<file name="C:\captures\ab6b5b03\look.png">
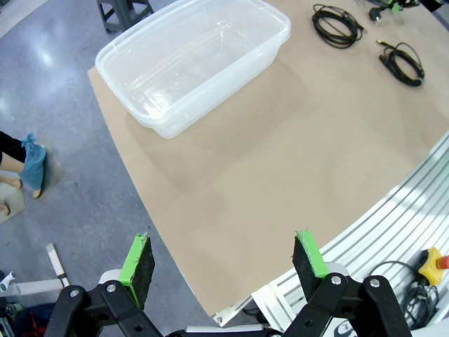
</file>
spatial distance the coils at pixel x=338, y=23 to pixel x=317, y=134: 14 inches.
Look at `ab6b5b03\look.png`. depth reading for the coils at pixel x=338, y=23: 22 inches.
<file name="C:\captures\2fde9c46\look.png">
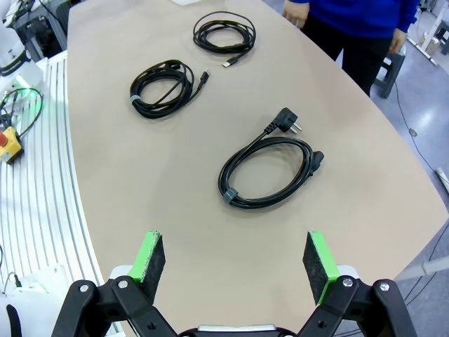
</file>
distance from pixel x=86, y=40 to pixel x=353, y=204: 30 inches.
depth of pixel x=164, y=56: 21 inches.
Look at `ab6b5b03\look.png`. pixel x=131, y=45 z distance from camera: 17 inches.
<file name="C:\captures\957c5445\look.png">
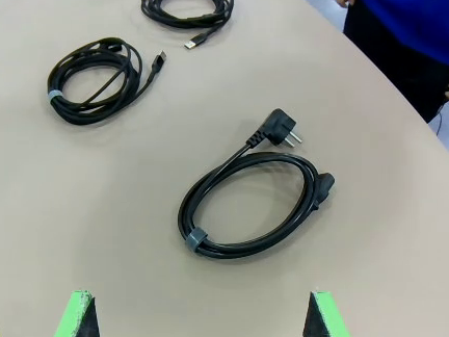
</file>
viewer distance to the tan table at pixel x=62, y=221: 14 inches.
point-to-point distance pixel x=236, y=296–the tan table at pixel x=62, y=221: 8 inches.
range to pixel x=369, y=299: 14 inches.
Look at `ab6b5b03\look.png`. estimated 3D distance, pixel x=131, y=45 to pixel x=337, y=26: 20 inches.
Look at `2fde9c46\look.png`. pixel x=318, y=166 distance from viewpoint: 15 inches.
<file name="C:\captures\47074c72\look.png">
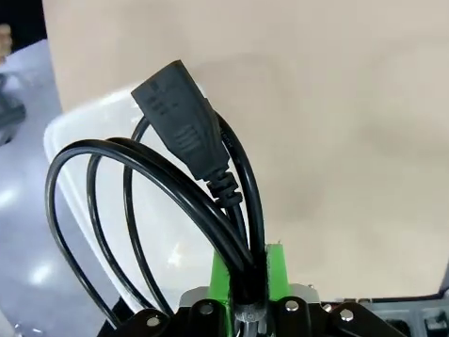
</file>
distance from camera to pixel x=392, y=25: 13 inches.
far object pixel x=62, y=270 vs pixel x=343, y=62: Pixel x=62, y=270.
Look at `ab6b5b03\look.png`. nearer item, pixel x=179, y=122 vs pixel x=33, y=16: Pixel x=179, y=122.
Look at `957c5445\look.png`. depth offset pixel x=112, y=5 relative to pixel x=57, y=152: 6 inches.
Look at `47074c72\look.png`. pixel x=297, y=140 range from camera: 17 inches.
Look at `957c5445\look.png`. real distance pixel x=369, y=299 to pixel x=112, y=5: 22 inches.
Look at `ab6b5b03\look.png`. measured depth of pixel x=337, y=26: 22 inches.
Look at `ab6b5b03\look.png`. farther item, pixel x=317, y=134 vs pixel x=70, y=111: Pixel x=70, y=111.
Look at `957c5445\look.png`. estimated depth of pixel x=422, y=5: 23 inches.
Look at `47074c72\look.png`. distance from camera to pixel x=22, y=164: 73 inches.
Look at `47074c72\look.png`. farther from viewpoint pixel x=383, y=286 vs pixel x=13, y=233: Pixel x=13, y=233.
